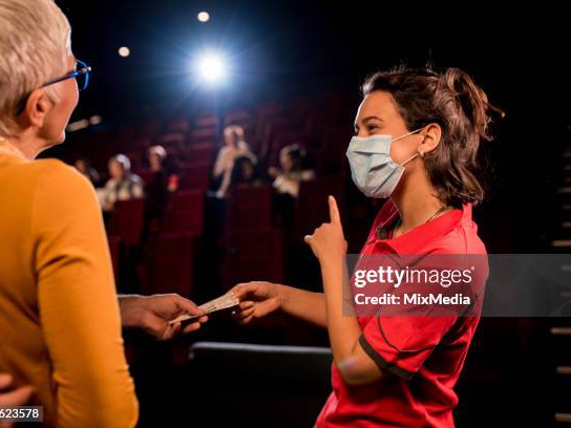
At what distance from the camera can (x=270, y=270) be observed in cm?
368

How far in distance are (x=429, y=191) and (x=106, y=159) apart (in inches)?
271

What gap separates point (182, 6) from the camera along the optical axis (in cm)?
494

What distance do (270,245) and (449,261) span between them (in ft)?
9.28

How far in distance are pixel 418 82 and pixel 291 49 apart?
23.0 feet

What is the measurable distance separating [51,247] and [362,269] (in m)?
0.68

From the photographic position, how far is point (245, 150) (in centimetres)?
534

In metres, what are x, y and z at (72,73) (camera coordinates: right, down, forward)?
(-0.27, -0.18, 0.66)

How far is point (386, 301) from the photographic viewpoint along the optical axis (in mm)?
966

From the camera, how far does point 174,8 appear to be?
500 cm

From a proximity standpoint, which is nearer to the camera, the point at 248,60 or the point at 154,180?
the point at 154,180

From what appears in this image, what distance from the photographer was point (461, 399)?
2011mm

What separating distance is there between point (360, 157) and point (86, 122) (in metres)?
8.00

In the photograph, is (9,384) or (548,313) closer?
(9,384)

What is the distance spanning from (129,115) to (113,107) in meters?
0.28

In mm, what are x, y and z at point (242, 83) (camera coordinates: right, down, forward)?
(-646, -1986, 8014)

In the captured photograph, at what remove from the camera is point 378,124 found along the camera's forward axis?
1.16 meters

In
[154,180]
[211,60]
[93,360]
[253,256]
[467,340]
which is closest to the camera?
[93,360]

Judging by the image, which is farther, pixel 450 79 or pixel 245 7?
pixel 245 7

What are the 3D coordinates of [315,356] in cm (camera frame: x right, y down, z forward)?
(11, 52, 193)

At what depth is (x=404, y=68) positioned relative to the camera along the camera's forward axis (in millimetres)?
1234

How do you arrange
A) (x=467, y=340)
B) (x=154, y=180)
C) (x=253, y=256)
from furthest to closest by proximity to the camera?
(x=154, y=180) → (x=253, y=256) → (x=467, y=340)

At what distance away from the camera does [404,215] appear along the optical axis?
116cm
